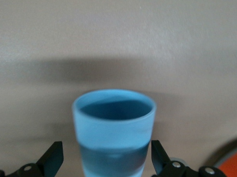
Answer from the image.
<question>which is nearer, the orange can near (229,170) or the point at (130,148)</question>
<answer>point at (130,148)</answer>
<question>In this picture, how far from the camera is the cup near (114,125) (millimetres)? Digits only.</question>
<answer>114</answer>
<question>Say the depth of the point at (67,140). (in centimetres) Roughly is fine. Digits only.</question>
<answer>18</answer>
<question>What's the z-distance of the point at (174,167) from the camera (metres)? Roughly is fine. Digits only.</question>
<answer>0.10</answer>
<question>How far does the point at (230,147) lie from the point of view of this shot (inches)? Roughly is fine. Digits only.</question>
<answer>7</answer>
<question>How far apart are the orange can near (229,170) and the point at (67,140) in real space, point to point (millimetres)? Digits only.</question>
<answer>191</answer>
